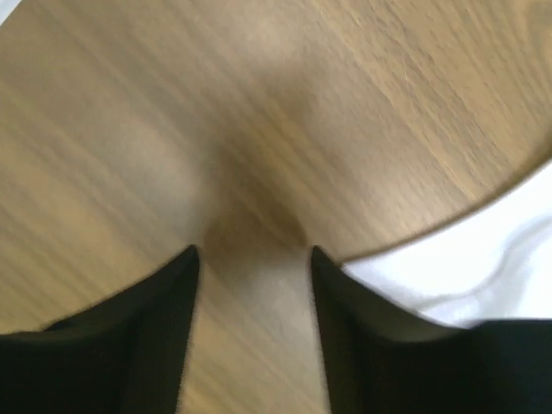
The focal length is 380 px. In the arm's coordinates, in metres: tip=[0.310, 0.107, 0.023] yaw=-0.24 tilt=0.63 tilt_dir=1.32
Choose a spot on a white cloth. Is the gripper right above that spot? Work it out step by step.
White cloth: at (502, 262)
Where the gripper would land: (253, 246)
Offset right in the picture ~ 0.105 m
Offset up in the picture ~ -0.007 m
Picture right, in the arm's axes = (cos(yaw), sin(yaw)) = (cos(-0.24), sin(-0.24)) = (0.971, -0.238)
Picture up, in the arm's axes = (-sin(yaw), cos(yaw)) = (0.238, 0.971)
Move = offset right * picture right + offset up * picture up = 0.105 * (0.971, -0.238) + (-0.007) * (0.238, 0.971) = (0.100, -0.032) m
Goal = tip + move = (0.310, 0.107) + (0.100, -0.032) = (0.410, 0.075) m
Distance to move = sqrt(0.100**2 + (-0.032)**2) = 0.105 m
Lined up (within 0.02 m)? 0.105 >= 0.02, so no
